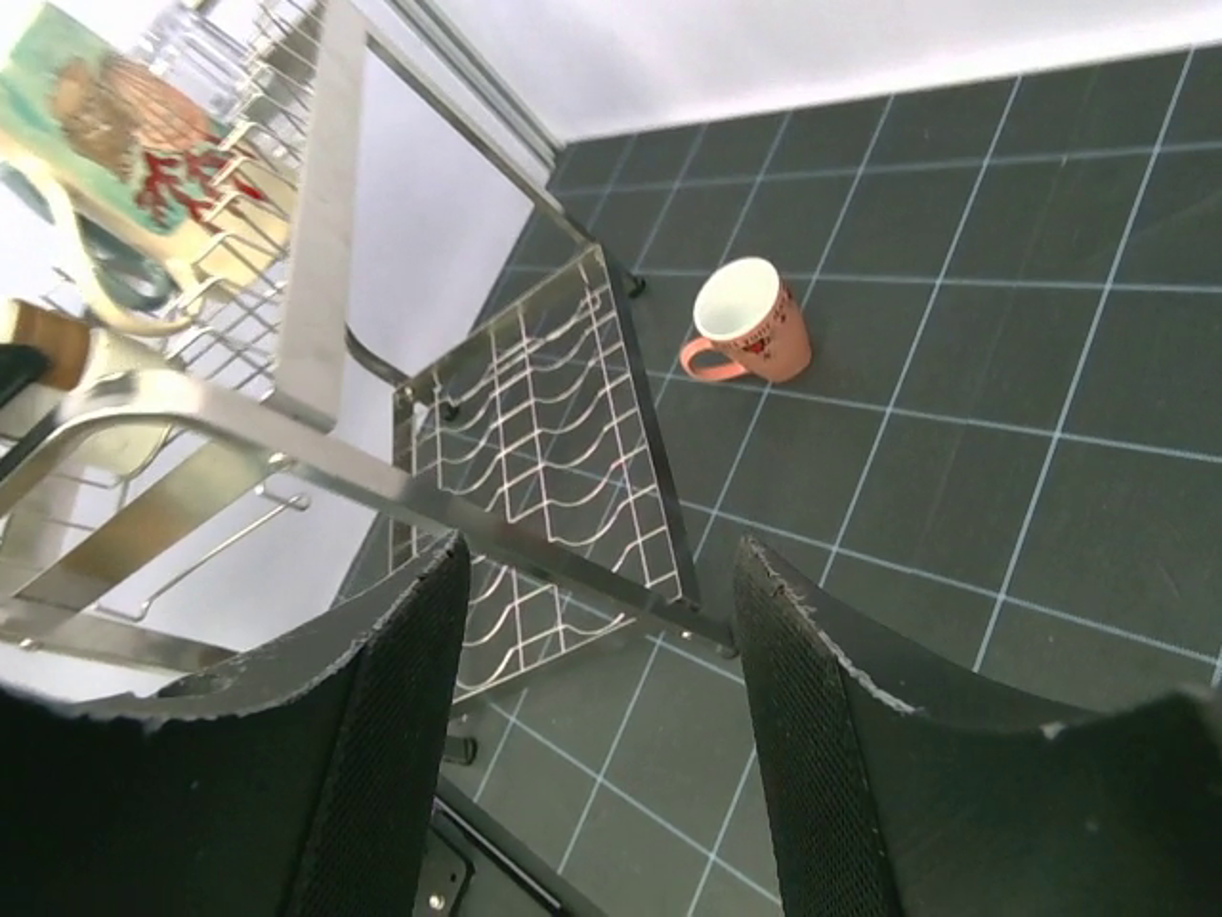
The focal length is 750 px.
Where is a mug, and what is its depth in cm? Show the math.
Location: (117, 151)
Edges: (67, 256), (185, 96)
Apparent size = √((185 − 67)² + (256 − 96)²) = 199 px
Actual size ≈ 10.2 cm
Distance = focal length × actual size / apparent size = 750 × 10.2 / 199 = 38.4 cm
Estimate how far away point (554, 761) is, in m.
0.579
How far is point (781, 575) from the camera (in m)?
0.119
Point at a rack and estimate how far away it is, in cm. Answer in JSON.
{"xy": [537, 444], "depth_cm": 67.9}
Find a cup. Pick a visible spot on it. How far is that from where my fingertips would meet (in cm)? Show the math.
Where the fingertips would meet: at (600, 548), depth ≈ 14.9 cm
Cup: at (745, 316), depth ≈ 53.4 cm
Forward = object depth − fingertip depth = 53.4 − 14.9 = 38.5 cm
Right of the fingertips ≈ 9.7 cm
Down from the fingertips ≈ -11.9 cm
Total distance = √(forward² + right² + down²) = √(38.5² + 9.7² + (-11.9)²) = 41.4 cm
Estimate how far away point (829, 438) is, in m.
0.554
